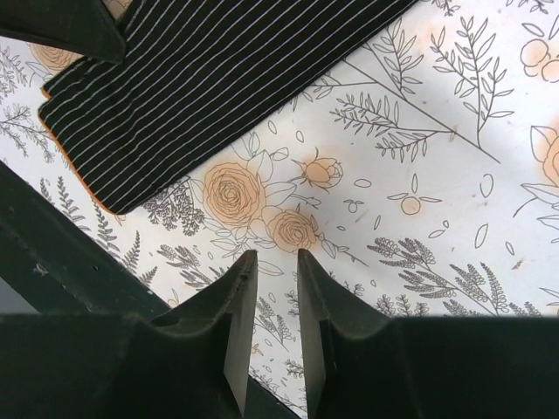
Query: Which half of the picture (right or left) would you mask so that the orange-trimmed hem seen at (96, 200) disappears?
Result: Left
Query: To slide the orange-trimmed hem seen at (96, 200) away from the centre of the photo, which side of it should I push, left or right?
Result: Right
